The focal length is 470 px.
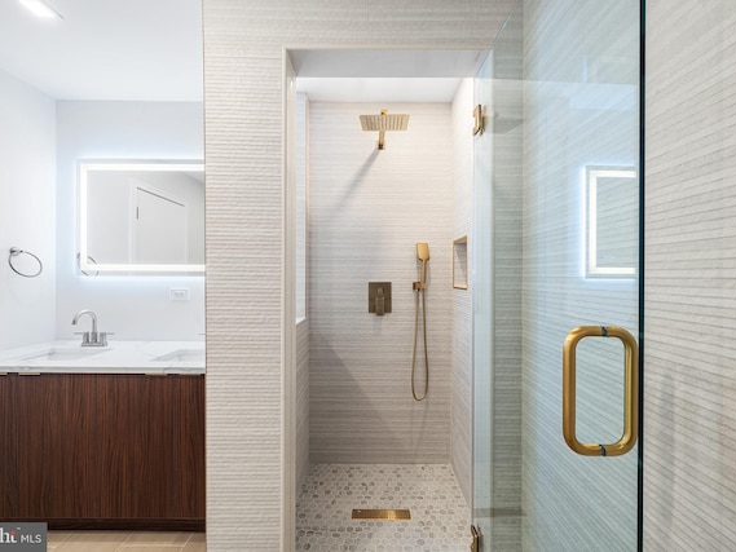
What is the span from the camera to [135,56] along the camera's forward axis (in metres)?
2.37

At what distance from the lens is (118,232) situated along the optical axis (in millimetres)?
2899

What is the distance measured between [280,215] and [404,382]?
1.72 m

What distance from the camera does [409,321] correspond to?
120 inches

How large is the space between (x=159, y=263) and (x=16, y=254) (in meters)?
0.73

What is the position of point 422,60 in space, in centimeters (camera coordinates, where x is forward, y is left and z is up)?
(174, -20, 80)

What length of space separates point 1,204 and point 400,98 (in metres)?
2.33

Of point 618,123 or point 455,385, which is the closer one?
point 618,123

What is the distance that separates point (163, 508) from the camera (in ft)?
7.18

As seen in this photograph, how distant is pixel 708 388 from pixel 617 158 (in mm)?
412

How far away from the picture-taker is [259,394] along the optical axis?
171 cm

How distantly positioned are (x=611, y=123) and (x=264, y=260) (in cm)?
124

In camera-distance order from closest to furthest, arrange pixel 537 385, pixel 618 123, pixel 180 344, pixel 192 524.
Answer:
pixel 618 123 < pixel 537 385 < pixel 192 524 < pixel 180 344

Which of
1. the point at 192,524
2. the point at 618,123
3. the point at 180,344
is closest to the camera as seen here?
the point at 618,123

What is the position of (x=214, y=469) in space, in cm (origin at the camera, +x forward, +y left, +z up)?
(172, 56, -70)

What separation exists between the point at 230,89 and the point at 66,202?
184 centimetres

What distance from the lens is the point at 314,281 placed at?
3.05 meters

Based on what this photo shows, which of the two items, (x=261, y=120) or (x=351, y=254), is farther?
(x=351, y=254)

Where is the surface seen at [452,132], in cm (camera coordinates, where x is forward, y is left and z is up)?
(299, -53, 91)

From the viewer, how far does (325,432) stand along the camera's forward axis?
3.05 meters

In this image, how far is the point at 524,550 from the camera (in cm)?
121

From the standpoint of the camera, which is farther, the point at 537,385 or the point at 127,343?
the point at 127,343

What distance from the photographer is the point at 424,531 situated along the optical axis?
224 cm
